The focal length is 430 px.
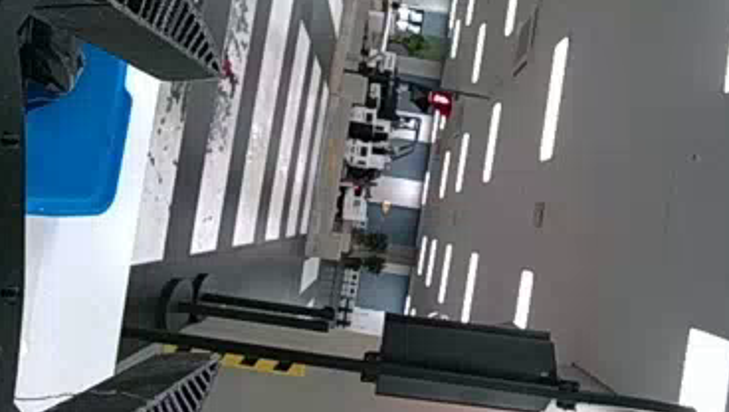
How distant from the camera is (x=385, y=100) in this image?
28.680 ft

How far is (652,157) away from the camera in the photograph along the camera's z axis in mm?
2530

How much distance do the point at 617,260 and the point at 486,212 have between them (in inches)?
139.73

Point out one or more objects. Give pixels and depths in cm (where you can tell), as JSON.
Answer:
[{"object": "bin", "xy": [72, 159], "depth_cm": 40.8}, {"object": "dark package", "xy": [52, 62]}]

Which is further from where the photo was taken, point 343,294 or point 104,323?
point 343,294

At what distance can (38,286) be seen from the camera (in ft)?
1.441

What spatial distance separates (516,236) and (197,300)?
3501 millimetres

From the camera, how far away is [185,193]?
2.370 metres

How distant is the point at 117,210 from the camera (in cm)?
55.0

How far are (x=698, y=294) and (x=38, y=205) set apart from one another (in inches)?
100.90

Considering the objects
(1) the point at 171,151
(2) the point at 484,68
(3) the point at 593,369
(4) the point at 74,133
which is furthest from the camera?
(2) the point at 484,68

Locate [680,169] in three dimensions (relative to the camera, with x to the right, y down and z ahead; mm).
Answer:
(1750, -204, 2277)

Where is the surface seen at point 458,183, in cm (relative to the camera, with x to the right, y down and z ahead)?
(193.2, -46.3, 870.5)

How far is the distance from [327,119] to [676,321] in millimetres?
5516

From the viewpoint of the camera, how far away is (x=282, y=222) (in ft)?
15.354

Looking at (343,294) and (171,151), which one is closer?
(171,151)

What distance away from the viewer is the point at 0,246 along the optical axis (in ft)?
0.341

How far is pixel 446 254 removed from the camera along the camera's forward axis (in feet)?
28.735
